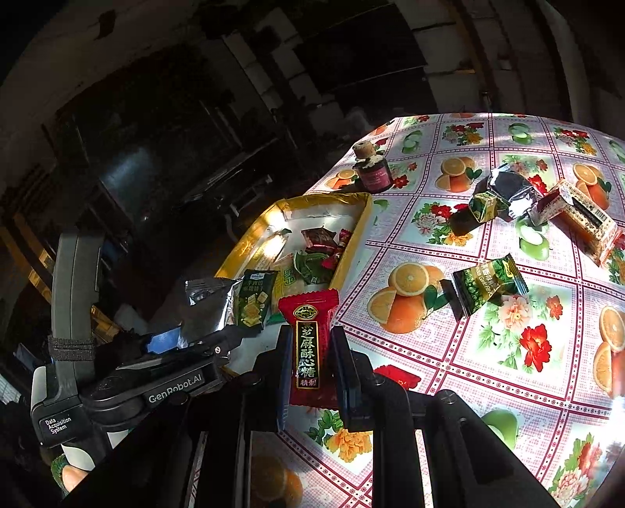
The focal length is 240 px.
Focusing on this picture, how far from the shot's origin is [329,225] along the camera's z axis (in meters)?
0.387

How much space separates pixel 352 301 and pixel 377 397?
0.192 m

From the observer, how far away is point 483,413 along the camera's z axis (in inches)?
4.61

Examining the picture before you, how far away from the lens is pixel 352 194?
35.4cm

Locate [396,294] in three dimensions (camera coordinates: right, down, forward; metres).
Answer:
(0.091, 0.026, 0.238)

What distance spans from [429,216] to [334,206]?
0.514 feet

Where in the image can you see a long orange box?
[582, 217]

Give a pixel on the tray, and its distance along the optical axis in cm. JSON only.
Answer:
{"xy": [352, 250], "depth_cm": 27.5}

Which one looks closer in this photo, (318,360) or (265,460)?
(318,360)

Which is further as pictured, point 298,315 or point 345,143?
point 345,143

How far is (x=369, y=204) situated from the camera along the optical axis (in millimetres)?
320

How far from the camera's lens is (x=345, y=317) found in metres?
0.248

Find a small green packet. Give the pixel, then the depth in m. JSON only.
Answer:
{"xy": [484, 207], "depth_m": 0.219}

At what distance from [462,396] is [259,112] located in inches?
138.93

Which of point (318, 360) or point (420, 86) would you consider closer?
point (318, 360)

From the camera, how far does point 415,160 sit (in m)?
0.396

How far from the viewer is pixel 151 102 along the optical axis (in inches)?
81.32

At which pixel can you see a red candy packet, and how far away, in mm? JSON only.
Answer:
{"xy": [309, 344], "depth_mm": 113}

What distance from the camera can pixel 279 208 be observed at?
1.422ft

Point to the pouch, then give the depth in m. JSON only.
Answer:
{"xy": [207, 309], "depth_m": 0.199}

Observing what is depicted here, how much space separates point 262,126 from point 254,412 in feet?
11.706

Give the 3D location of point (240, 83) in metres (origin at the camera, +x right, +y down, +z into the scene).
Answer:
(-0.921, -2.517, 2.420)

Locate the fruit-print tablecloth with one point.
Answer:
(508,352)
